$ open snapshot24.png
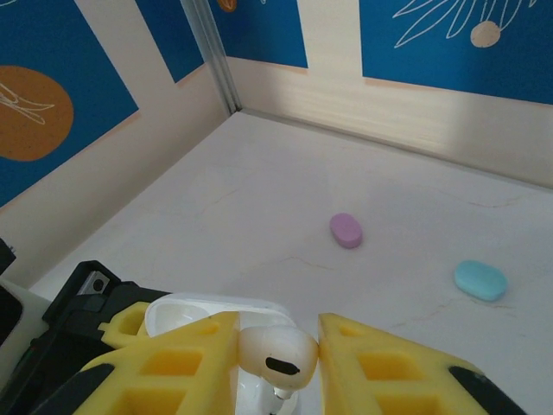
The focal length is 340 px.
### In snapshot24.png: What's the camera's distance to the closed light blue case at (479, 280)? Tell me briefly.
Around 429 mm.

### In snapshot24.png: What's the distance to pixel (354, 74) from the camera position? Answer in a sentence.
Pixel (354, 74) sits about 634 mm away.

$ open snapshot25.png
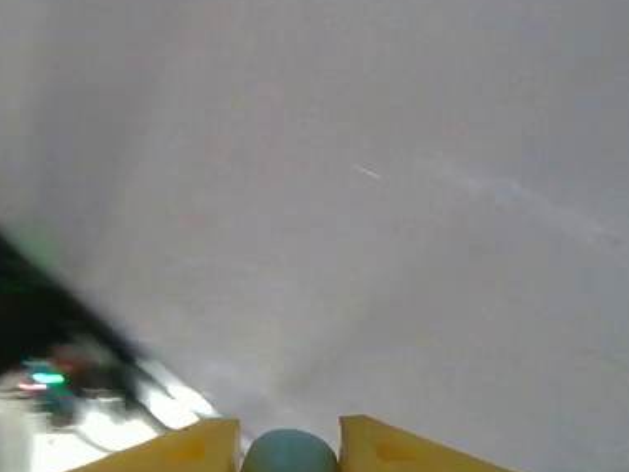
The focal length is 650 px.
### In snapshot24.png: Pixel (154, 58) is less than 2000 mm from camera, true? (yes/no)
yes

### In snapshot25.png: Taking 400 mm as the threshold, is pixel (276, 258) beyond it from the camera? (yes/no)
no

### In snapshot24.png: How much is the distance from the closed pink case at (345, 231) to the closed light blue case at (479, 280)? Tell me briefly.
Estimated: 191 mm.

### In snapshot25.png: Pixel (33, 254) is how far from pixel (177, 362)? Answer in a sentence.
It's about 150 mm.

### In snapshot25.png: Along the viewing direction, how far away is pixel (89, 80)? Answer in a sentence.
The camera is 302 mm from pixel (89, 80).

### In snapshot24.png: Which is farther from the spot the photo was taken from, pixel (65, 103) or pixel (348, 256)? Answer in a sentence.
The farther one is pixel (65, 103).

